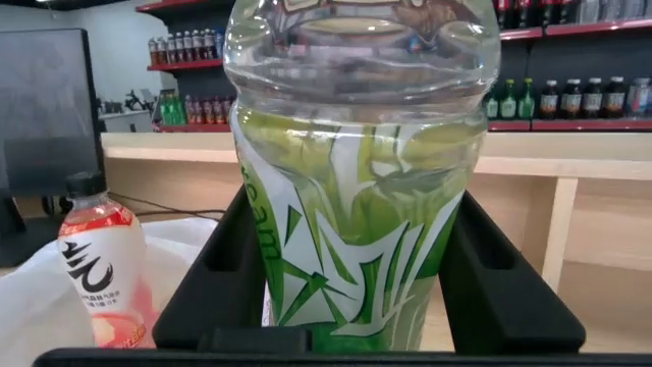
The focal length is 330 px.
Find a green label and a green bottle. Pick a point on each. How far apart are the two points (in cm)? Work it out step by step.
Green label: at (354, 198), depth ≈ 7.4 cm
Green bottle: at (526, 102), depth ≈ 163.8 cm
Gap in the image plane ≈ 108.3 cm
Depth gap = 163.8 - 7.4 = 156.4 cm
Total distance = √(gap in the image plane² + depth gap²) = √(108.3² + 156.4²) = 190.2 cm
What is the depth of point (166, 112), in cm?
204.1
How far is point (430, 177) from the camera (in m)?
0.07
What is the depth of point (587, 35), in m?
1.56
